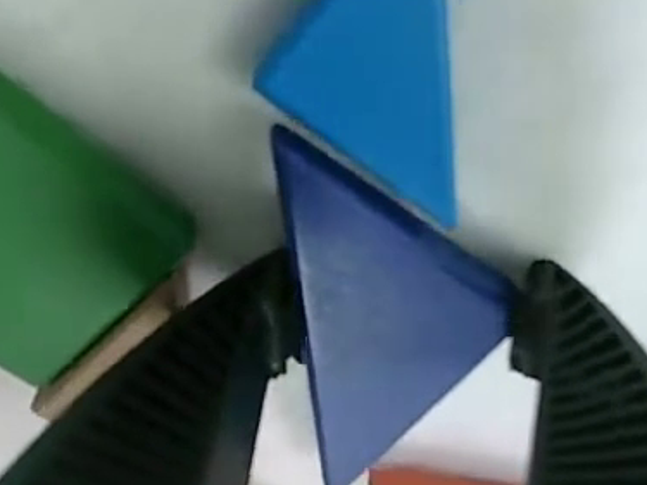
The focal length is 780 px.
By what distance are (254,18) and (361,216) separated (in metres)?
0.031

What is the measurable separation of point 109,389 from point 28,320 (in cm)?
2.2

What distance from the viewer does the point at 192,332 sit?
10.8 centimetres

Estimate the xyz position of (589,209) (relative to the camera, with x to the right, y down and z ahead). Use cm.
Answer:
(4.1, -0.5, 11.7)

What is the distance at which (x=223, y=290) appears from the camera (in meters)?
0.114

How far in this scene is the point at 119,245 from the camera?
0.109 metres

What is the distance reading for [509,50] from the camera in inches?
4.09

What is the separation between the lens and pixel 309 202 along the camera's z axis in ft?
0.352

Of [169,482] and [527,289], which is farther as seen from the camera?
[527,289]

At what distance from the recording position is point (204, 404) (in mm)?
98

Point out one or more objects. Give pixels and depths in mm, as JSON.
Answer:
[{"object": "light blue triangle", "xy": [373, 52], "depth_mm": 96}, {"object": "dark blue triangle", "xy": [392, 337], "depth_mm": 119}, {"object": "green square", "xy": [6, 223], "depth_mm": 106}]

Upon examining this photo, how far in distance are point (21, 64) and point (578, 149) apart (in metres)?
0.077

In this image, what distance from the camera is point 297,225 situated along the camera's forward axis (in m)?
0.109

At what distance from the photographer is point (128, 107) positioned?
105 millimetres

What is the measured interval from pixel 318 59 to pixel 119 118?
29mm

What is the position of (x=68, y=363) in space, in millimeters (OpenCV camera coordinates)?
(-38, 18, 119)
